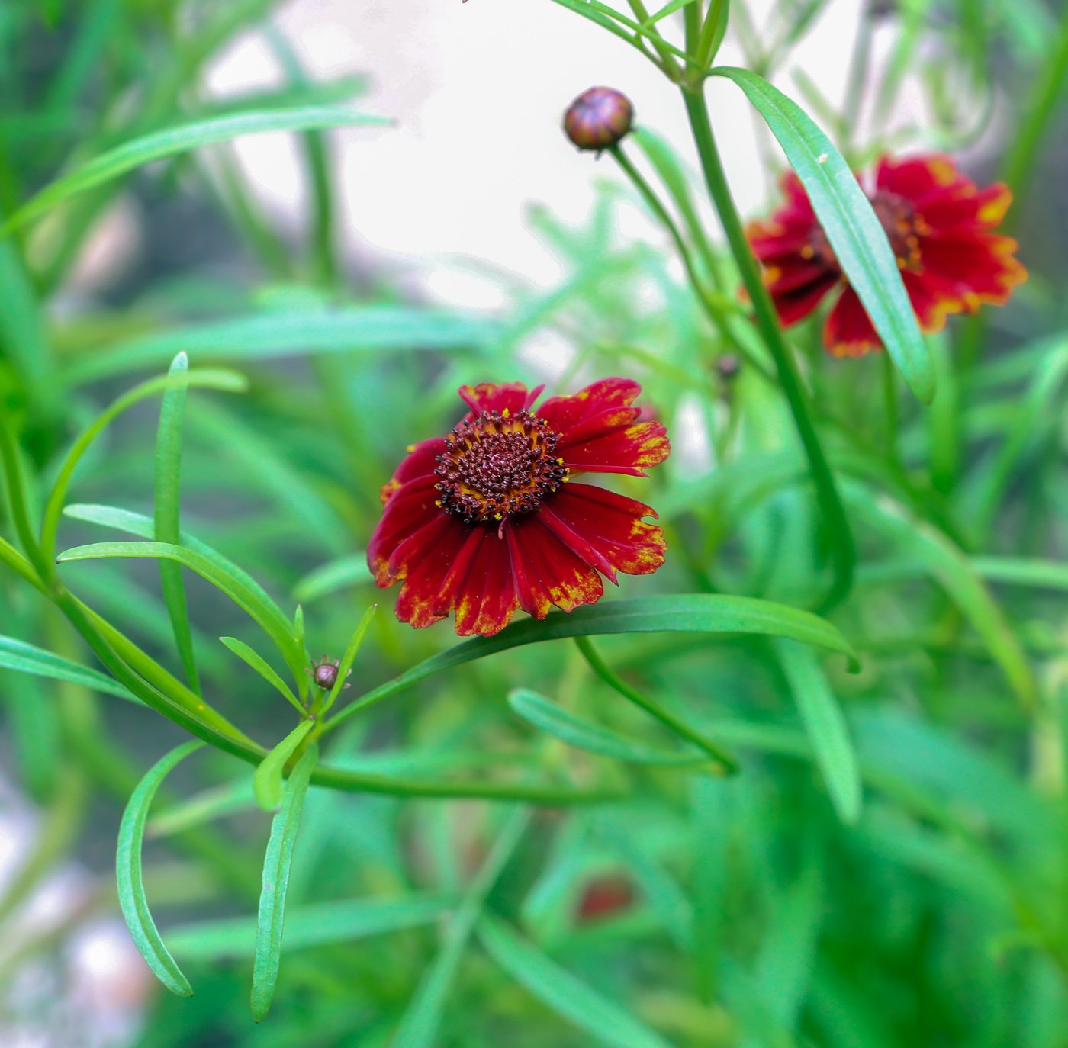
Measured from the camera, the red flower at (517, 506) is 14 centimeters away.
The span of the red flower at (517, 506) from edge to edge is 3 centimeters.
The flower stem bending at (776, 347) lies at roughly 14 centimeters from the camera.
